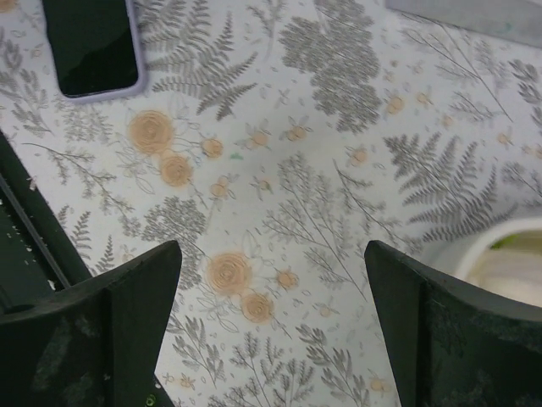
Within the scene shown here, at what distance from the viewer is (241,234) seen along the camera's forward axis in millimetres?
307

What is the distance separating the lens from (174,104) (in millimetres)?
300

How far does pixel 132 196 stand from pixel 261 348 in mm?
185

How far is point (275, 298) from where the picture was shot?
0.311 m

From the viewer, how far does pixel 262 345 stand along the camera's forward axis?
31.3 cm

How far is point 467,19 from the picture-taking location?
0.973 feet

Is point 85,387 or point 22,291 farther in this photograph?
point 22,291

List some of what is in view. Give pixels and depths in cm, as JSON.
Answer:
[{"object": "grey block", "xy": [474, 13], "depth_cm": 29.1}]

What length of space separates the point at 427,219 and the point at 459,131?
0.292ft

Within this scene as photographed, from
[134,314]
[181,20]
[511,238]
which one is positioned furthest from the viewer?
[181,20]

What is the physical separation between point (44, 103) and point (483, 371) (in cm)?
36.0

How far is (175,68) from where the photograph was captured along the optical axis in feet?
0.979

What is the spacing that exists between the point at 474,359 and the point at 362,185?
9.85 inches

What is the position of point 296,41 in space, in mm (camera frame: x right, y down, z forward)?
(21, -152, 302)

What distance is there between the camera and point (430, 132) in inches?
12.24

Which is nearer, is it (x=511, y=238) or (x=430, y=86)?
(x=511, y=238)

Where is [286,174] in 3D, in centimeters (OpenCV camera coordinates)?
(1.1, -3.0, 30.7)

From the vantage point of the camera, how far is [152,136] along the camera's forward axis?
30.0 cm
